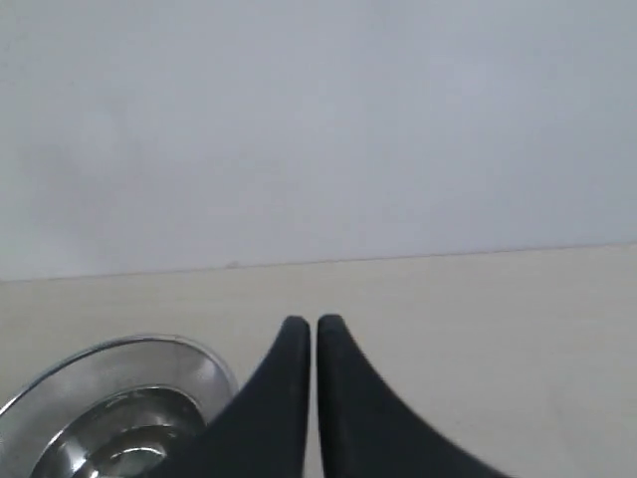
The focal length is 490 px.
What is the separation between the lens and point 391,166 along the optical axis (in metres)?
0.540

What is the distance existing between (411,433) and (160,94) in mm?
498

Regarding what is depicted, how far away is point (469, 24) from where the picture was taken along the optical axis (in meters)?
0.443

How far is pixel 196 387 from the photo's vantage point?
42.6 centimetres

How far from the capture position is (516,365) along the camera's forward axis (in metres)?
0.488

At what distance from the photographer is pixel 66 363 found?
436 millimetres

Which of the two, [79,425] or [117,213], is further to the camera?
[117,213]

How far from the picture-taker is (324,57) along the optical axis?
0.469m

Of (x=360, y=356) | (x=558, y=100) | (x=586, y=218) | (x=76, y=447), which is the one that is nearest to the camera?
(x=360, y=356)

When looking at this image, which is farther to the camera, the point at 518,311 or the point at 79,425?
the point at 518,311

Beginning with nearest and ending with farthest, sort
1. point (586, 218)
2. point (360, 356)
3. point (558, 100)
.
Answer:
point (360, 356) → point (558, 100) → point (586, 218)

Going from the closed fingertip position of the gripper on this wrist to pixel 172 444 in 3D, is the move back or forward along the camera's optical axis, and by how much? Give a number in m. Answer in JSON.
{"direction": "forward", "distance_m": 0.289}

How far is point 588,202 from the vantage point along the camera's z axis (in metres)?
0.565

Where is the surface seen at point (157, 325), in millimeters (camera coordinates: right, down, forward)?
(-194, 131, 601)

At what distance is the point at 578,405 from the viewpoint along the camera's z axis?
0.444 metres

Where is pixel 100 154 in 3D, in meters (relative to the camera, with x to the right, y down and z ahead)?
(-0.246, -0.071, 0.560)

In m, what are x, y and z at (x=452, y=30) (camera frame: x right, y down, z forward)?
(0.122, -0.169, 0.447)

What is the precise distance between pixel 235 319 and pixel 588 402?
37.7 cm

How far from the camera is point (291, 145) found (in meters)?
0.531

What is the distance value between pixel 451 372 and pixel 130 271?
42.6 cm

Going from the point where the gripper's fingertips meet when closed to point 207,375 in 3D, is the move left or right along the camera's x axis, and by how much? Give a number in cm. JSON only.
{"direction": "left", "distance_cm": 9.4}

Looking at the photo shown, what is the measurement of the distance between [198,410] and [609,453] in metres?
0.338

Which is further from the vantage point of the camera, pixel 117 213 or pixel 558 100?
pixel 117 213

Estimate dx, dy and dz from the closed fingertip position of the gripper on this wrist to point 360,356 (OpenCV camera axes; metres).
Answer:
(0.009, -0.006, -0.027)

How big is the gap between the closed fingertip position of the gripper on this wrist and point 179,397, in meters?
0.341

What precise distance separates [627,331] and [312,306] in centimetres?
33.6
